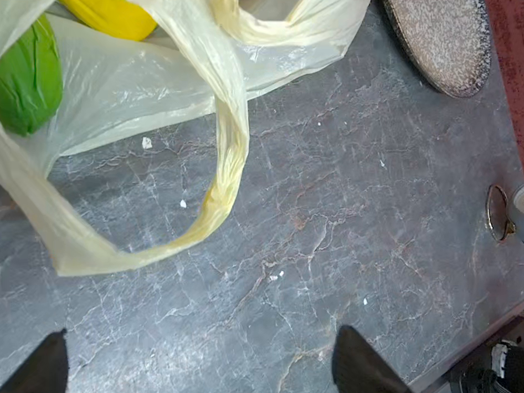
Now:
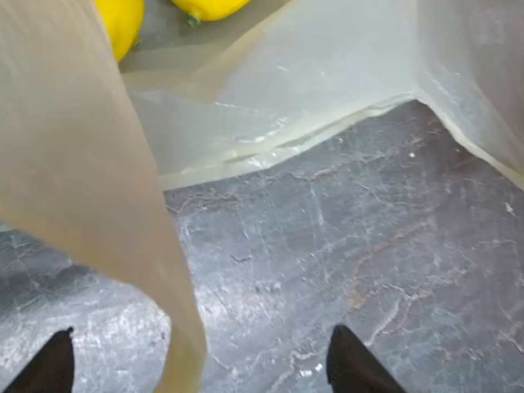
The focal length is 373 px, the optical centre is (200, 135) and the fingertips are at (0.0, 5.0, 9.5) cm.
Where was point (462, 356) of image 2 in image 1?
[371, 268]
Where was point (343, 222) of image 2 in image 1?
[283, 167]
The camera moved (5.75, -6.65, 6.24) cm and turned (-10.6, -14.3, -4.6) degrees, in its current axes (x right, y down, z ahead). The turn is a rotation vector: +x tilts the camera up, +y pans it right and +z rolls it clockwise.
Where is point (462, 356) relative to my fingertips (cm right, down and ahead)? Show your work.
Same point in image 1: (371, 268)
Lens distortion: small
Corrected for the turn = (371, 268) rotated by (10.6, 14.3, 4.6) degrees = (476, 227)
Parallax in y = 227 - 356 = -129 px
Pixels from centre = 227 - 135 = 92 px
Depth = (focal length * move down - pixels from centre * move ahead) / parallax = (373 * (-6.65) - 92 * 6.24) / (-129) = (-2480.45 - 574.08) / (-129) = -3054.53 / (-129) = 23.7 cm
Right of the camera ≈ 16.7 cm
Down from the camera ≈ 13.2 cm
From the fingertips = (right, down, depth) - fingertips = (16.7, 13.2, 23.7) - (0.0, 5.0, 9.5) = (16.7, 8.2, 14.2) cm
Between the fingers? no
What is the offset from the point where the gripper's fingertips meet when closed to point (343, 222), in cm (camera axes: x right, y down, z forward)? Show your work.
Same point in image 1: (283, 167)
Lens distortion: small
Corrected for the turn = (283, 167) rotated by (10.6, 14.3, 4.6) degrees = (389, 108)
Parallax in y = 108 - 222 = -114 px
Pixels from centre = 108 - 135 = -27 px
Depth = (focal length * move down - pixels from centre * move ahead) / parallax = (373 * (-6.65) - (-27) * 6.24) / (-114) = (-2480.45 - (-168.48)) / (-114) = -2311.97 / (-114) = 20.3 cm
Right of the camera ≈ 7.7 cm
Down from the camera ≈ 4.4 cm
From the fingertips = (right, down, depth) - fingertips = (7.7, 4.4, 20.3) - (0.0, 5.0, 9.5) = (7.7, -0.6, 10.8) cm
Between the fingers? no
